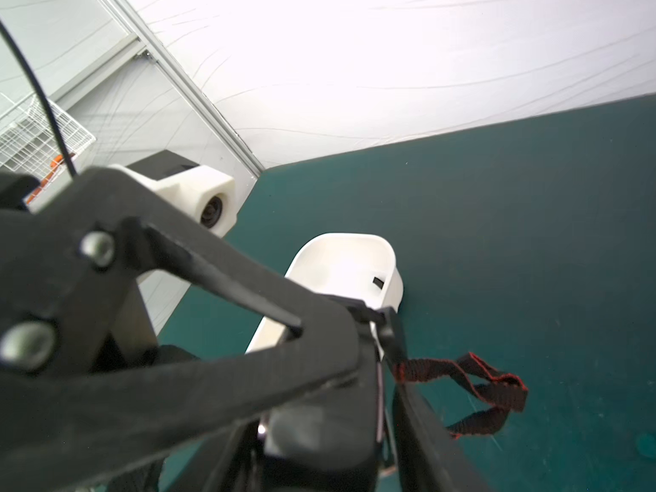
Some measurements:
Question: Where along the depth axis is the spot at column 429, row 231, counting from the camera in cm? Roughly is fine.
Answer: 43

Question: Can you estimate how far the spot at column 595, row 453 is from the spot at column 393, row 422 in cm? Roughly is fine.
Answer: 24

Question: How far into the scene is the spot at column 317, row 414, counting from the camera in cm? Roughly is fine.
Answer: 7

